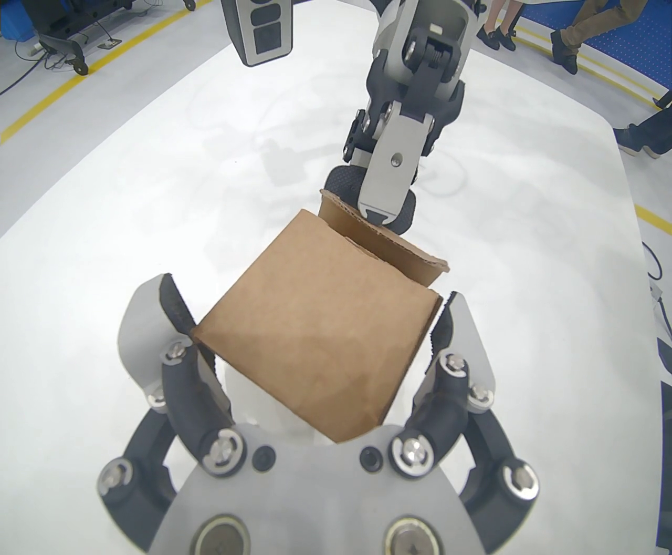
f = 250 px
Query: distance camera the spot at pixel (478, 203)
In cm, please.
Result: It's roughly 25.9 cm from the lens.
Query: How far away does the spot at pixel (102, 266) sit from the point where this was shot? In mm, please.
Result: That's 187 mm.
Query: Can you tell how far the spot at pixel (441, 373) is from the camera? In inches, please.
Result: Looks like 3.2 in.
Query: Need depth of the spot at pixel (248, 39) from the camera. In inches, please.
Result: About 5.3 in.
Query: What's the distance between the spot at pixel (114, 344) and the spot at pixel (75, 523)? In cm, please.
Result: About 10.4 cm apart.
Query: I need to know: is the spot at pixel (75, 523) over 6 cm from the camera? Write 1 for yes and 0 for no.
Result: 1
